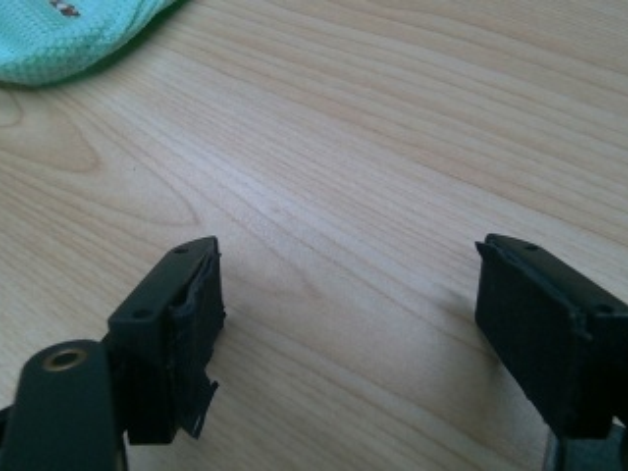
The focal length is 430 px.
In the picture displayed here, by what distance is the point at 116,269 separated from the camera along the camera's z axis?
0.115 m

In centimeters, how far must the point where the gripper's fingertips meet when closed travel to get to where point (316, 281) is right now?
0.9

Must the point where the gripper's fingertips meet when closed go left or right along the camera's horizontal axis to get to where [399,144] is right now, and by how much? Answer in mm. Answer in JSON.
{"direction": "right", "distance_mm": 18}

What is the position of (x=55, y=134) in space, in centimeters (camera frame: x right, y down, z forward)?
(-8.5, -3.3, 14.0)

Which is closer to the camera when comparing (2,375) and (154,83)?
(2,375)

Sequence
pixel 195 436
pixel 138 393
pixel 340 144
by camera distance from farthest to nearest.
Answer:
pixel 340 144, pixel 195 436, pixel 138 393

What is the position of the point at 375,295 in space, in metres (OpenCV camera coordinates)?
(0.016, 0.016, 0.111)

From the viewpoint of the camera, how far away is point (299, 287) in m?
0.113

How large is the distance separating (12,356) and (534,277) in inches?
4.65

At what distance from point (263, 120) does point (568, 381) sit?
0.114 m

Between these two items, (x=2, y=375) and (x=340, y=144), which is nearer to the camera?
(x=2, y=375)

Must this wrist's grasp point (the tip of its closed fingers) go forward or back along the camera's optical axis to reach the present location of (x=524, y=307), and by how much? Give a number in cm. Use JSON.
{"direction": "back", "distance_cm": 3.7}

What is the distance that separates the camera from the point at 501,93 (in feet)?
0.491

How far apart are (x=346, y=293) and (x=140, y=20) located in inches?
4.99

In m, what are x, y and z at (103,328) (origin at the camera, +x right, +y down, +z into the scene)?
(-0.053, 0.024, 0.107)

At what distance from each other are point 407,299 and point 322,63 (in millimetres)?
95

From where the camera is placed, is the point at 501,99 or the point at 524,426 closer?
the point at 524,426

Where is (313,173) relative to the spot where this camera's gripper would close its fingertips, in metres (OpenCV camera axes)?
(-0.009, -0.028, 0.019)

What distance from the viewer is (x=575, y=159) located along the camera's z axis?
0.441 feet

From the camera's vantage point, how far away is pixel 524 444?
94 millimetres

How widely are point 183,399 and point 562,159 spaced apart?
130mm

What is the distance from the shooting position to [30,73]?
14.2 centimetres

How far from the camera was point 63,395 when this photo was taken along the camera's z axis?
5.4cm

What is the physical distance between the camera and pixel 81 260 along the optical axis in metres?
0.117

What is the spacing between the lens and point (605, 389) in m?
0.064

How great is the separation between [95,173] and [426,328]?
0.355 ft

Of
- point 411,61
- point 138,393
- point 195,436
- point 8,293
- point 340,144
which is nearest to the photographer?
point 138,393
